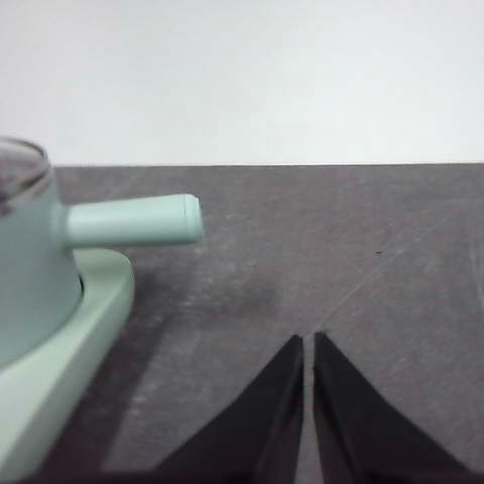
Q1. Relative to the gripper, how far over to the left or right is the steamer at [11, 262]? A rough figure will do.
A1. 6 in left

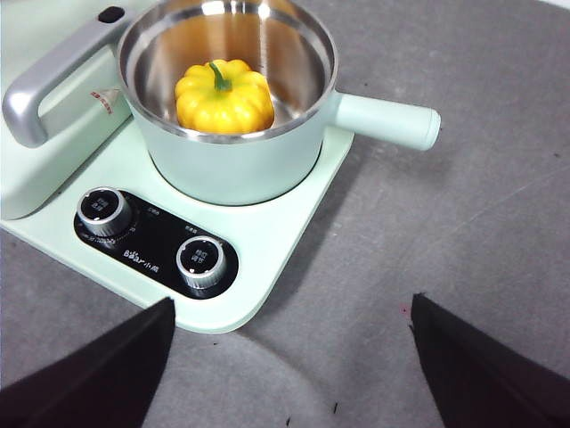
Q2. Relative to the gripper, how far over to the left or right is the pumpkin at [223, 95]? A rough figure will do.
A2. 2 in left

